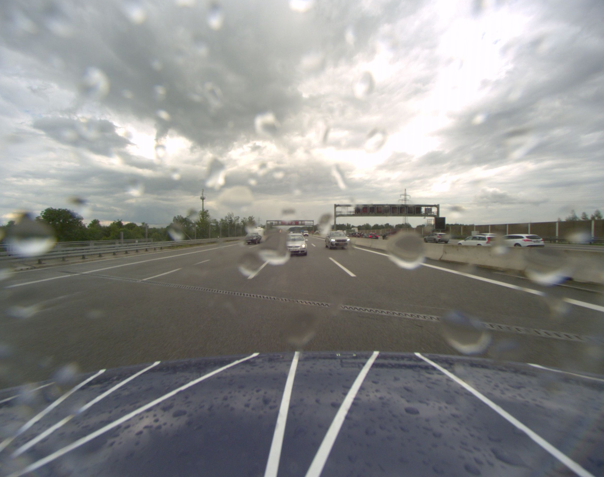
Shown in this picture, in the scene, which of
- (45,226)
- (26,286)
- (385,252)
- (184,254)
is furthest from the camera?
(45,226)

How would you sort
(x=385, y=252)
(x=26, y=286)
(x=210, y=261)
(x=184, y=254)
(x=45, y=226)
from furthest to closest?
(x=45, y=226) > (x=184, y=254) > (x=385, y=252) > (x=210, y=261) > (x=26, y=286)

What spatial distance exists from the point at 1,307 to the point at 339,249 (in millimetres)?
18166

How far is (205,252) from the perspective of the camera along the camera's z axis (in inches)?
852

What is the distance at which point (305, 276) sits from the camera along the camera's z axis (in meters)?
8.73

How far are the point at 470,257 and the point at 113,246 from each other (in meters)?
23.5

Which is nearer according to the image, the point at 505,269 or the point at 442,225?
the point at 505,269

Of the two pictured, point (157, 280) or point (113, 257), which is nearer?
point (157, 280)

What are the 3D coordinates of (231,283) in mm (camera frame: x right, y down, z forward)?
(-2372, 1513, 7829)

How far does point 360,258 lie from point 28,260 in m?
18.0

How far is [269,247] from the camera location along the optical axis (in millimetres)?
26266

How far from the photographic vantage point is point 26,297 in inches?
258

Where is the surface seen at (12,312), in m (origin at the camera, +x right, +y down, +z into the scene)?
(-6.58, 1.68, 5.23)

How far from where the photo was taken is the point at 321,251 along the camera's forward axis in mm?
18628

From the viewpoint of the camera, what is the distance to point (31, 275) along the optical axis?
33.7ft

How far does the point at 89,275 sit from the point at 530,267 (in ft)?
54.8

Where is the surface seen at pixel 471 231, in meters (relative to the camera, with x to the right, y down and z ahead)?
(35.74, -1.60, 49.92)

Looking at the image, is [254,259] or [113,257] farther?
[113,257]

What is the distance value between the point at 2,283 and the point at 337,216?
174ft

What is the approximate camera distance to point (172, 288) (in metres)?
7.34

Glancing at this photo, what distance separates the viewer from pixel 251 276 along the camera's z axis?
9048 mm

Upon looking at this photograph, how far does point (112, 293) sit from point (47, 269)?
9.88 m

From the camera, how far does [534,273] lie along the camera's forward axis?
7188 mm
